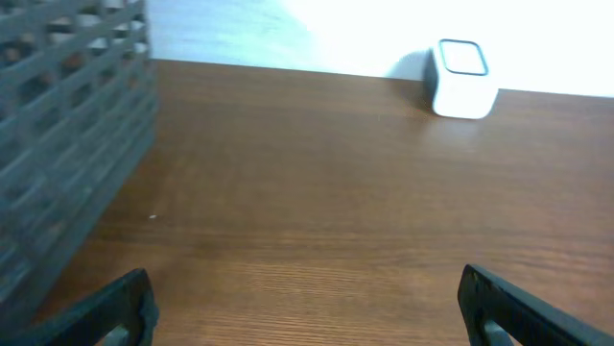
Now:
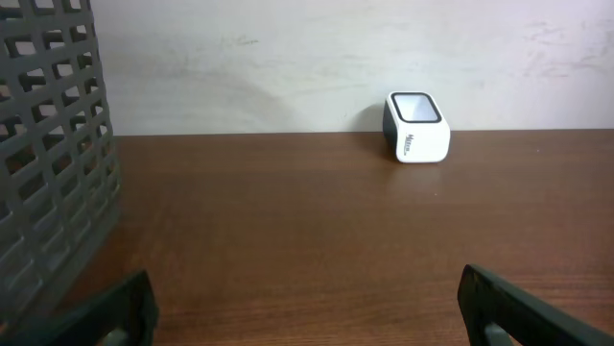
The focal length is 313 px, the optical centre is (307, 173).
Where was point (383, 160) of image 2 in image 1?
[419, 111]
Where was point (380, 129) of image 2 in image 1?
[419, 77]
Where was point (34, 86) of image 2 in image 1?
out of view
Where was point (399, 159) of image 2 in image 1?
[436, 111]
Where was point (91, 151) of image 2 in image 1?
[133, 68]
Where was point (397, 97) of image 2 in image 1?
[445, 44]
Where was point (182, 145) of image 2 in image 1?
[214, 74]
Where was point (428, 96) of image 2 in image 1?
[478, 46]
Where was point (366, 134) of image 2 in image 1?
[404, 81]
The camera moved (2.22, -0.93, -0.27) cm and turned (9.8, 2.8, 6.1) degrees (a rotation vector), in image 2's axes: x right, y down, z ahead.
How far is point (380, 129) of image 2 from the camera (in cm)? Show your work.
In image 1: (419, 77)
Lens distortion: small
Without the rotation = (419, 77) rotated by (-9.8, -2.8, -6.1) degrees = (391, 124)
Shift in x = 391 - 380 = 11 px
Pixels from centre = 391 - 307 = 84 px
Depth = (focal length × move right - pixels from centre × move ahead) / shift = (313 × 2.22 - 84 × (-0.27)) / 11 = (694.86 - (-22.68)) / 11 = 717.54 / 11 = 65.2 cm
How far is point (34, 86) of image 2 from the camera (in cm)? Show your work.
In image 1: out of view, so can't triangulate
Depth by eye ≈ 22.9 cm
